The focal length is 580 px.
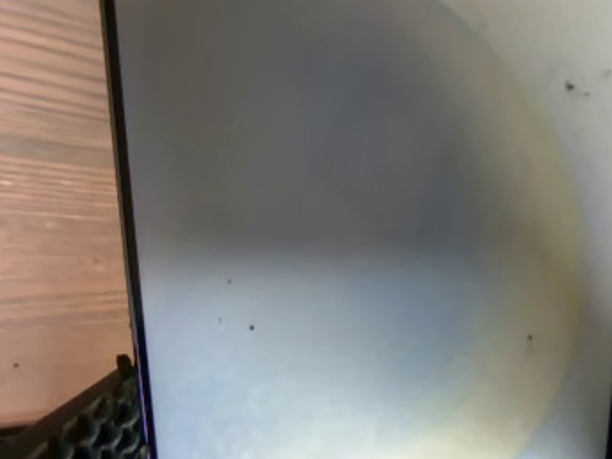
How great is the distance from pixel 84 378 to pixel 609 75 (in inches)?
14.37

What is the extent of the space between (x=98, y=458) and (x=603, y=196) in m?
0.08

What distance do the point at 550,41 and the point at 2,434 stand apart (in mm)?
451

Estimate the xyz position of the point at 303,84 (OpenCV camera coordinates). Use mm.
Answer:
(0, -19, 77)

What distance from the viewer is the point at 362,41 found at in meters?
0.07

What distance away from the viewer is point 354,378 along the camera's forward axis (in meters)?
0.09

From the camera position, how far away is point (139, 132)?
0.08 m

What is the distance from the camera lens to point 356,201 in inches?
3.16

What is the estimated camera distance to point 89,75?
6.68 inches

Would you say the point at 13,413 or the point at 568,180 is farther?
the point at 13,413

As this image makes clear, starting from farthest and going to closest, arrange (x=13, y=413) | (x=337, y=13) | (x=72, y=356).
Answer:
(x=13, y=413)
(x=72, y=356)
(x=337, y=13)

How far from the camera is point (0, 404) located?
1.230 feet

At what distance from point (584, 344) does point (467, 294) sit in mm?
19

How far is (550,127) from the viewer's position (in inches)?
2.89

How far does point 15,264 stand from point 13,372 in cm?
12.0

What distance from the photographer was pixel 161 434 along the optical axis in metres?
0.09

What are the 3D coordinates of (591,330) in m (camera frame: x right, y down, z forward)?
(0.042, 0.015, 0.081)

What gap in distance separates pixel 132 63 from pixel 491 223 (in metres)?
0.05

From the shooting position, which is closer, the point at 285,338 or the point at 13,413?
the point at 285,338

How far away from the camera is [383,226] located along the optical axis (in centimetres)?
8.1

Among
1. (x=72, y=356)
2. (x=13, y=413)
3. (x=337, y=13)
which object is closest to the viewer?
(x=337, y=13)

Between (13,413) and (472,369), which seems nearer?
(472,369)

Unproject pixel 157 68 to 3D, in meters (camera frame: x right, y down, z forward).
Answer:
(-0.020, -0.022, 0.080)
